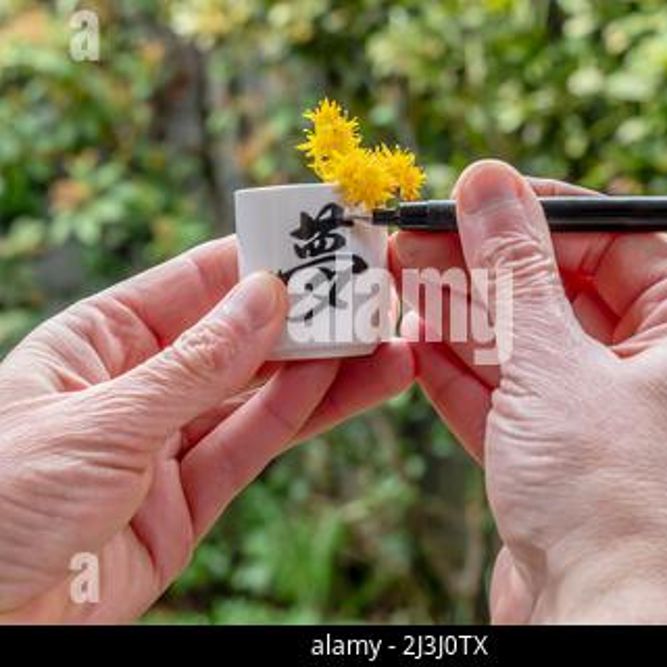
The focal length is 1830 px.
Taking depth into account, what's the distance between the yellow flower at (357, 161) and the point at (317, 196)? Roughly is fine. Answer: 15 millimetres
Quick sanity check: the point at (557, 365) more than 610 millimetres out from the camera? Answer yes or no. Answer: no
What depth would a depth sensor at the camera report for the white ceramic cup at (317, 267)? Roughly is fine. Answer: 511 millimetres
Estimate the true distance between the calligraphy brush at (630, 213) and the white ceramic cup at (317, 267). Roughly is fine. Answer: 90 millimetres
If you stretched a string from the point at (557, 365) straight to the point at (643, 278), how long would it be? Roughly is fine. Answer: 61 millimetres
Is the yellow flower at (357, 161) out past 300 millimetres from the camera? Answer yes or no. Answer: yes
For this image, is the calligraphy brush at (630, 213) less than 200 millimetres away from the camera? Answer yes or no. Answer: no
How far away does the point at (317, 196) sit from the point where this was shot? Roughly is fine. Answer: 507 millimetres
